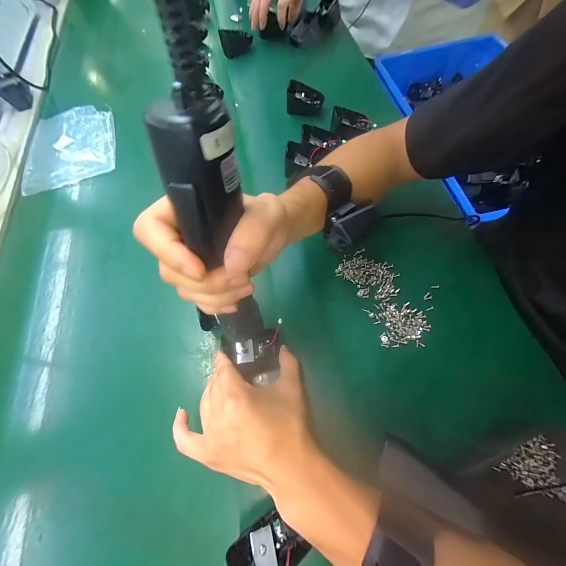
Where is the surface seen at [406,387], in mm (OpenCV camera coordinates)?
(137, 116, 277)

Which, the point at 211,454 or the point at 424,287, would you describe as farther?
the point at 424,287

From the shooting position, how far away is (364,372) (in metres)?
0.287

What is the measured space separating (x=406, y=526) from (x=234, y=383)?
157mm

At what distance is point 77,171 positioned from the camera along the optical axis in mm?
433

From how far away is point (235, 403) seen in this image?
0.202 m

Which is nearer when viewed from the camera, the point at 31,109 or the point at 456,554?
the point at 456,554

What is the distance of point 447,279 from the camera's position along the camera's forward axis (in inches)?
12.74

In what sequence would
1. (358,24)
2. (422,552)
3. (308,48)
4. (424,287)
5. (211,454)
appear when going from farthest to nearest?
(358,24), (308,48), (424,287), (211,454), (422,552)

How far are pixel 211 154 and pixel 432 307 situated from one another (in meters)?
0.312

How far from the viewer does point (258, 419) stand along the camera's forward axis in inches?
8.05

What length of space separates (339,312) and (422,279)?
0.396 ft

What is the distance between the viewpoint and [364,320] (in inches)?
12.25

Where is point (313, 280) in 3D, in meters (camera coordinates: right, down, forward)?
(0.041, -0.003, 0.330)

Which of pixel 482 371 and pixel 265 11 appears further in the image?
pixel 265 11

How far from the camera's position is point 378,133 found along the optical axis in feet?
0.927

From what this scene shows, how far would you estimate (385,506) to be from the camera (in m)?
0.183

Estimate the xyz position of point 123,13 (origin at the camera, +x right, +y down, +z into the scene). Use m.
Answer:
(-0.575, -0.972, 0.898)

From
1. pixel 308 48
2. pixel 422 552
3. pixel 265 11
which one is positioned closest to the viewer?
pixel 422 552

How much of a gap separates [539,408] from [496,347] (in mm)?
64

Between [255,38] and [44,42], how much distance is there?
50.9 centimetres

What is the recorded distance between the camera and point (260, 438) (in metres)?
0.200

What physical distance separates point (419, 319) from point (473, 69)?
3.260 feet
